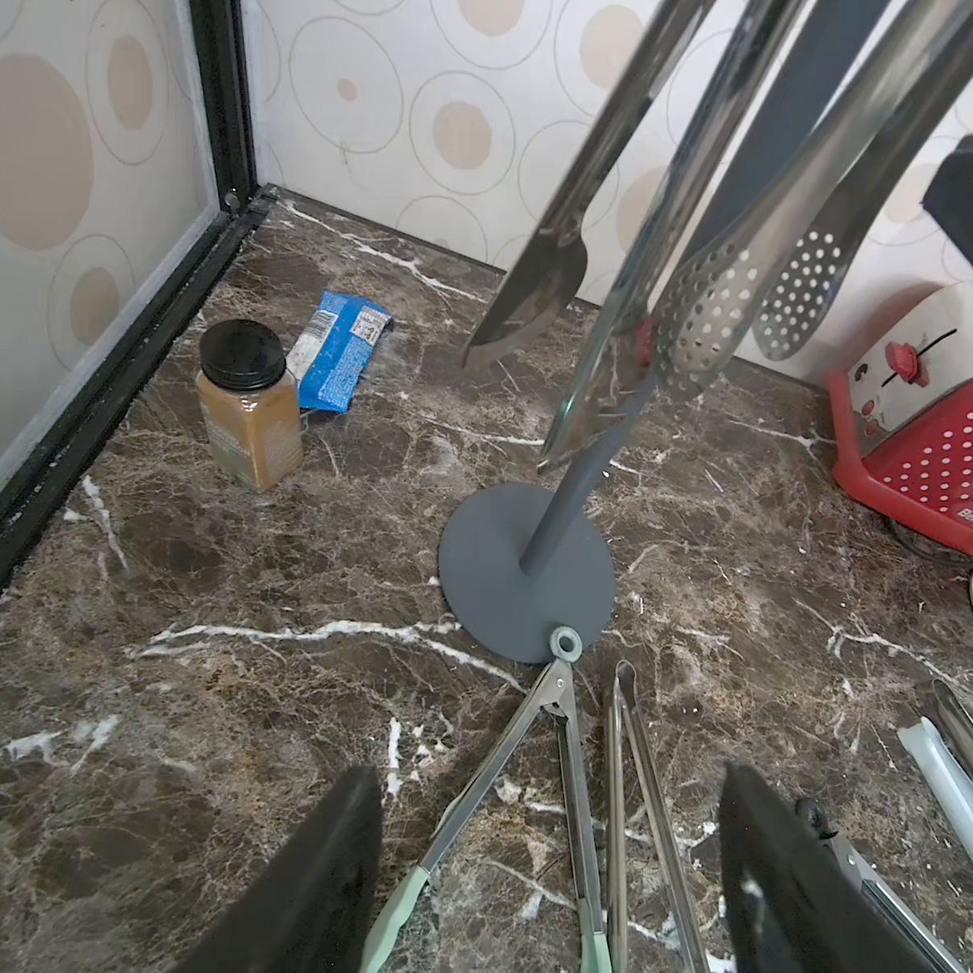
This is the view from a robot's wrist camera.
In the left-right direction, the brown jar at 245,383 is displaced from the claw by 0.170 metres left.
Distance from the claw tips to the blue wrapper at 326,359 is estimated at 0.414 metres.
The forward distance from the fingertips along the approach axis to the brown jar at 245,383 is 0.233 metres.
